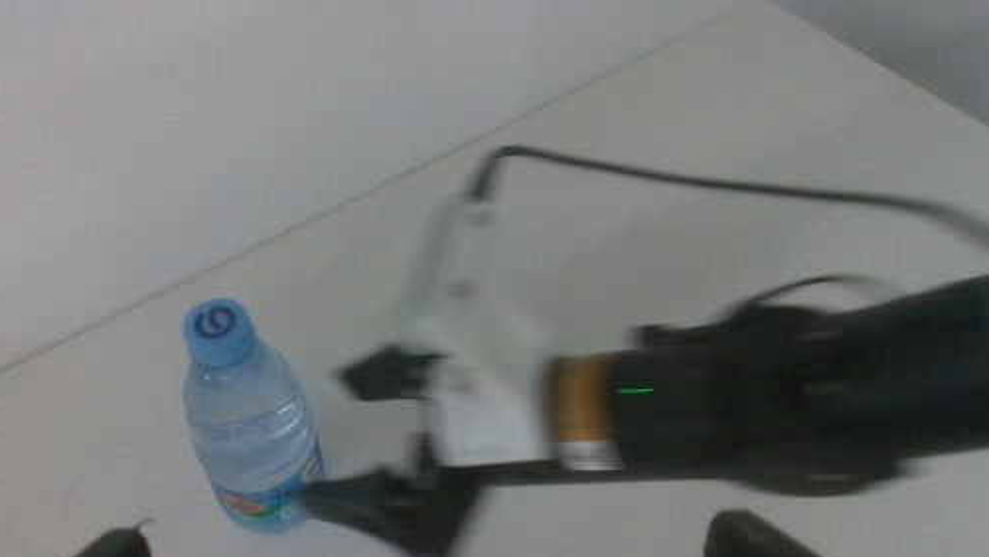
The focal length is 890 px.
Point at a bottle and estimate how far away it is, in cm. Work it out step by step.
Location: (249, 427)
Edge pixels: (191, 435), (305, 397)
Size in the image = √((305 - 191)² + (435 - 397)²) = 120 px
Actual size ≈ 6.0 cm
Depth = focal length · actual size / size in the image = 890 · 6.0 / 120 = 44.5 cm
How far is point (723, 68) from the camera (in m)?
0.746
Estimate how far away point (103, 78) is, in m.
0.527
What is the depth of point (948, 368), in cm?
27.5
